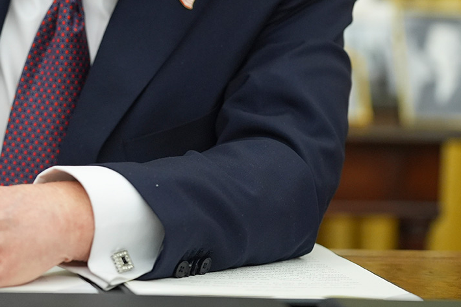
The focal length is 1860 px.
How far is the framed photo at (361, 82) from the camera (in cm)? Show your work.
Edge pixels: (358, 52), (361, 126)
True size: about 9.7 cm
Size in pixels = sqrt((361 - 358)^2 + (126 - 52)^2) = 74 px
Distance = focal length * true size / size in pixels = 1860 * 9.7 / 74 = 243.8 cm
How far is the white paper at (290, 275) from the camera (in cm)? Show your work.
Edge pixels: (124, 285), (396, 285)
True size: about 21.8 cm
Size in pixels = 396 - 124 = 272 px
Distance = focal length * true size / size in pixels = 1860 * 21.8 / 272 = 149.1 cm
